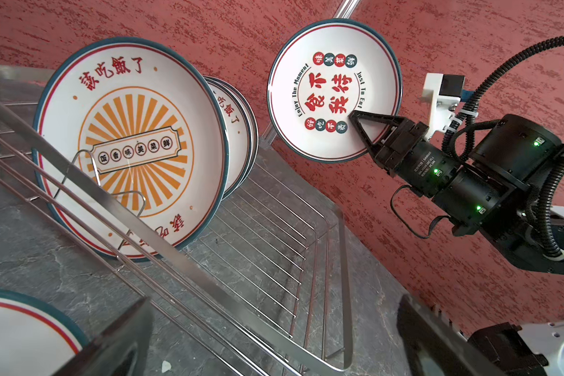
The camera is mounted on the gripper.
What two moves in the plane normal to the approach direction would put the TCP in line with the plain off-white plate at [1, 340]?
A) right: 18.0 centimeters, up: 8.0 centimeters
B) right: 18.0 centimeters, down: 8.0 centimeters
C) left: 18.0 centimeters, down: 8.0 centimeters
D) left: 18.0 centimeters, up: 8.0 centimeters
C
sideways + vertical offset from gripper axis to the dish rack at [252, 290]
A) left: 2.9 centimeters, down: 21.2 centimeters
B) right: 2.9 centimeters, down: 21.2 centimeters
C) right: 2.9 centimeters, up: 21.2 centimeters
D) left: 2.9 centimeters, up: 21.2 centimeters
A
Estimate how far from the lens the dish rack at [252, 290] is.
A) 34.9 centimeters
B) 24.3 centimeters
A
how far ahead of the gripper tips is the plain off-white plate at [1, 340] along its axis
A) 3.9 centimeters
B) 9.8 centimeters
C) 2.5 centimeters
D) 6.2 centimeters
A
